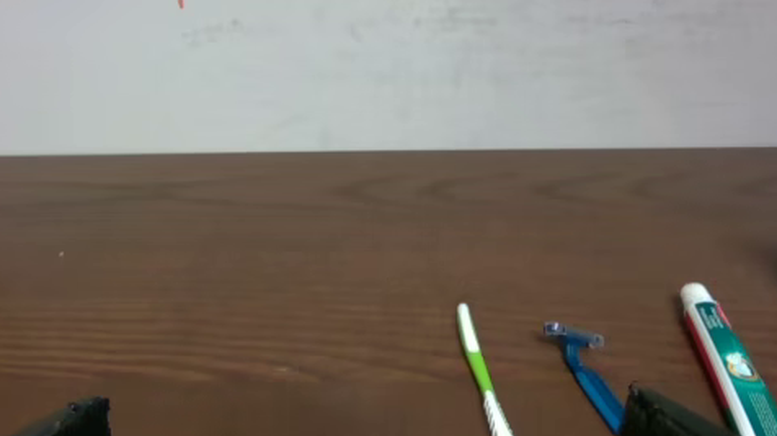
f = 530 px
Q: To approach the teal Colgate toothpaste tube from its side facing away from the gripper, should you come in from the right or left, in the camera's view?
A: right
Q: If I flick the teal Colgate toothpaste tube sideways toward whichever left-or-right border of the image is closest, does it go right or left?
A: right
